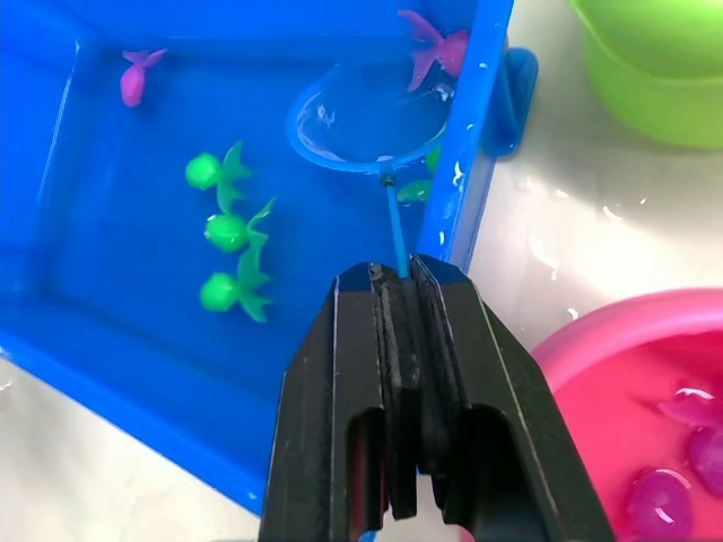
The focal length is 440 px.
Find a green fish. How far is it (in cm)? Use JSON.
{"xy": [207, 172], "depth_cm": 21.5}
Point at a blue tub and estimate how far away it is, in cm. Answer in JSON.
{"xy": [106, 256], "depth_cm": 27.1}
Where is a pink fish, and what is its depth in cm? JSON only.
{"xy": [447, 50], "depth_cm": 17.9}
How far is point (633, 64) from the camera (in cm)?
13.7
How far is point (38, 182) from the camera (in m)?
0.27
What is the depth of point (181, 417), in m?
0.16
